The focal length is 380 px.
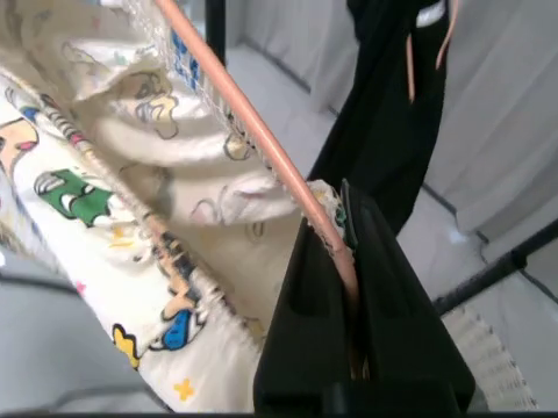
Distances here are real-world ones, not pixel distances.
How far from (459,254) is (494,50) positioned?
2.370 ft

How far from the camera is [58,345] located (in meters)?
1.07

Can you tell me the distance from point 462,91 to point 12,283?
148.5 centimetres

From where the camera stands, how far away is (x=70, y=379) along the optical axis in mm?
1035

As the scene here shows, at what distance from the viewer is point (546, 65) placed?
908mm

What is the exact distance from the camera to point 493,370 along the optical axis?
0.78 m

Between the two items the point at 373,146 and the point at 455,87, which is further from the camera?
the point at 455,87

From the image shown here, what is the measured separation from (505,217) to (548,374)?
1.807 feet

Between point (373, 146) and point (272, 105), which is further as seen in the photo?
point (272, 105)

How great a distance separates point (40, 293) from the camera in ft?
3.72

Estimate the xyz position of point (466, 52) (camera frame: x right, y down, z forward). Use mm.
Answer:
(566, -472, 1084)

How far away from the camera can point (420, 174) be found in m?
0.41

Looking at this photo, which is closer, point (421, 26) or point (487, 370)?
point (421, 26)

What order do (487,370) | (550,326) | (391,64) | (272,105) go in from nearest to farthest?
(391,64) < (487,370) < (550,326) < (272,105)

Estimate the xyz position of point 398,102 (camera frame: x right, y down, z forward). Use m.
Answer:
(0.149, -0.133, 0.458)

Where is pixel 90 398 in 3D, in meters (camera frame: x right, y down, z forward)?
(-0.393, 0.398, 0.810)

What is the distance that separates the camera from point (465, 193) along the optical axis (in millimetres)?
1355

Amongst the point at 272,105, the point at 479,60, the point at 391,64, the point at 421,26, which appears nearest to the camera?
the point at 421,26

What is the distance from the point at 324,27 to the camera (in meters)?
1.42

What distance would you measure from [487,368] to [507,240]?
641mm

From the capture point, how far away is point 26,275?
1.15m

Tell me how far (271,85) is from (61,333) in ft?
4.08

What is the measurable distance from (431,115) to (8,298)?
1230mm
